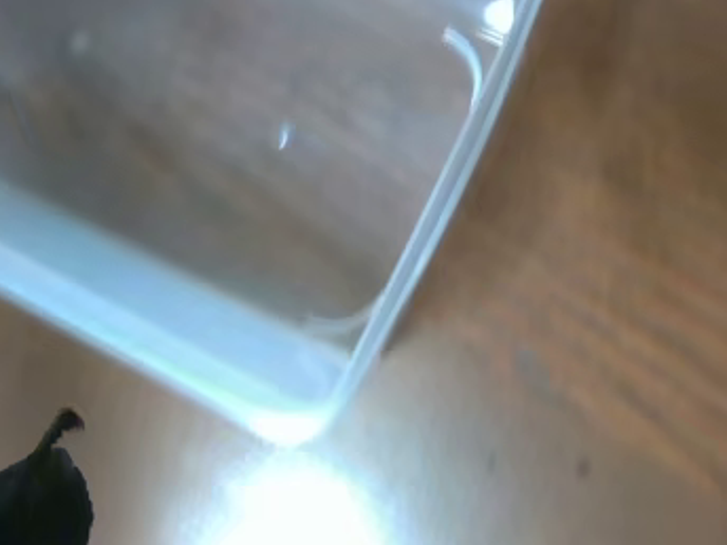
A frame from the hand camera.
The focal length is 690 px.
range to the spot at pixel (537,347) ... 0.290 metres
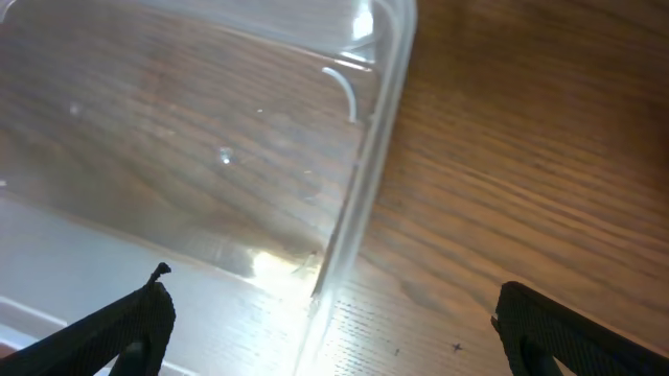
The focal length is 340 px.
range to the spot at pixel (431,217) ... 0.214 metres
